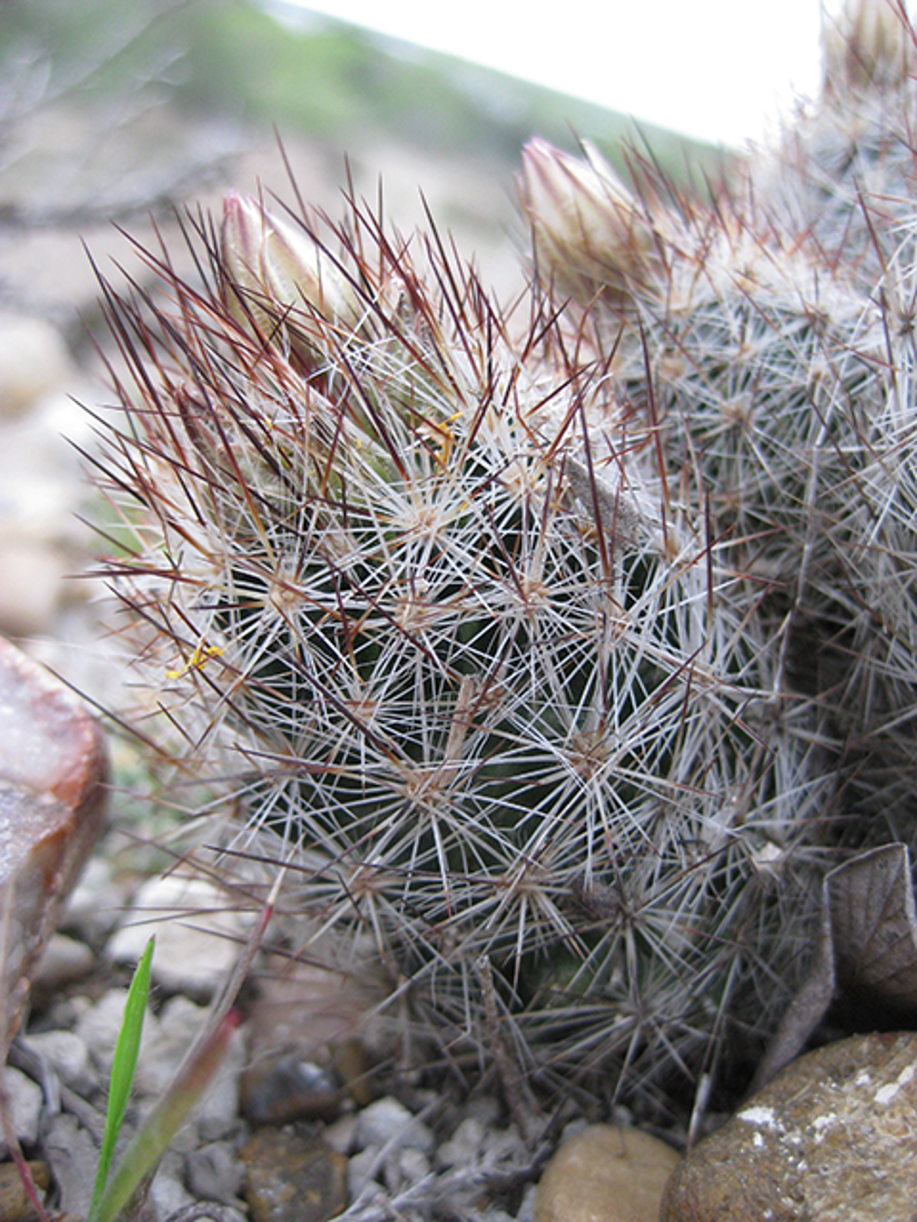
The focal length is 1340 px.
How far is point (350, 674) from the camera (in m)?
0.104
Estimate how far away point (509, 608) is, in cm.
10.3
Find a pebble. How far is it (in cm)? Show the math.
Location: (182, 934)
Edges: (130, 911), (235, 959)
Span in the image = √((235 - 130)² + (959 - 911)²) = 115 px
Real span ≈ 1.2 cm
Depth = focal length · real span / span in the image = 1340 · 1.2 / 115 = 14.0 cm
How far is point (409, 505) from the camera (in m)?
0.103
